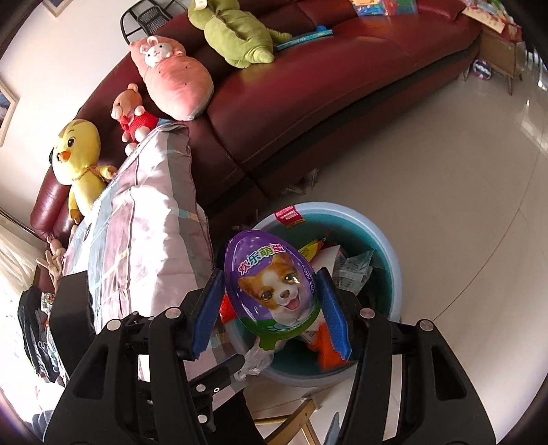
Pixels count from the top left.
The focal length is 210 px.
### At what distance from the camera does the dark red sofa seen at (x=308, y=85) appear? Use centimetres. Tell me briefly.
Looks like 49.1 cm.

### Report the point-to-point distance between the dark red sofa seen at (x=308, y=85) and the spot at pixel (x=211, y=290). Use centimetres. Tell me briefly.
Somewhere around 58.5 cm.

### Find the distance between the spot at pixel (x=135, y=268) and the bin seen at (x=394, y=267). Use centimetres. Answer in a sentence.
I'd say 37.8 cm.

